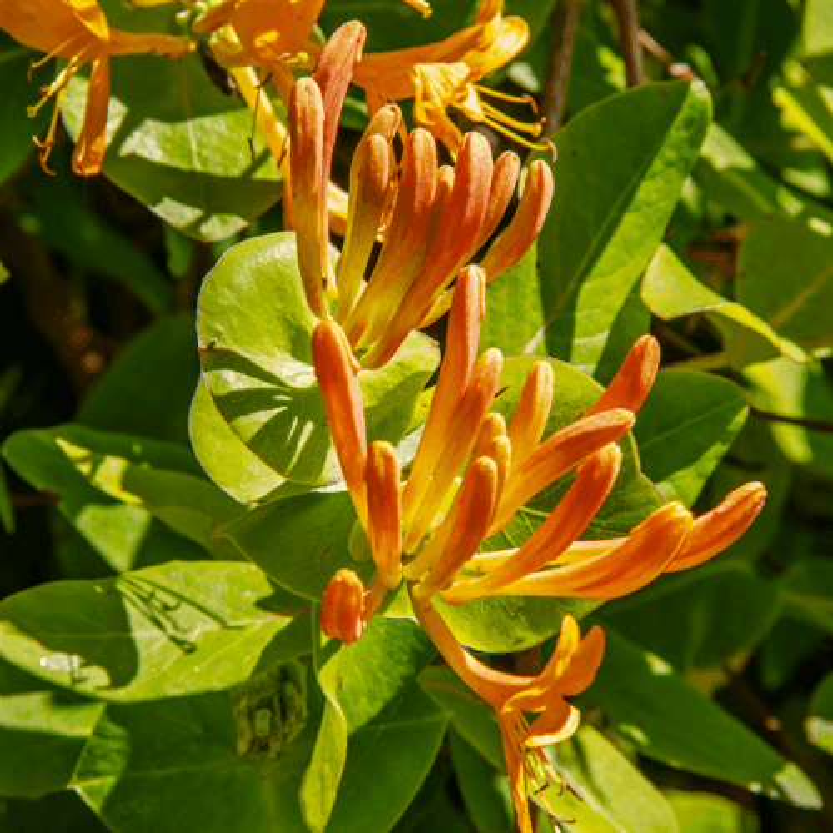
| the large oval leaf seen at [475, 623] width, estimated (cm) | 4.1 |
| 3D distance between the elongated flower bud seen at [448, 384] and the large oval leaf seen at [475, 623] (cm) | 3.9 |
